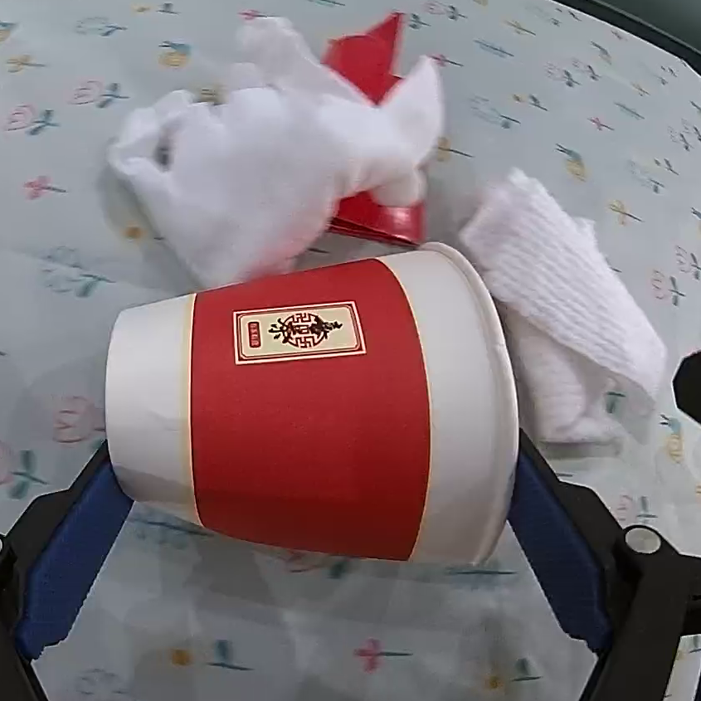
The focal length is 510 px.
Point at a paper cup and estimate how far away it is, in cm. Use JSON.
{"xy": [341, 408], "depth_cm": 9.9}
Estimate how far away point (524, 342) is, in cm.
15.7
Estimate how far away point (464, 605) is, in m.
0.133
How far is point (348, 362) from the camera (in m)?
0.102
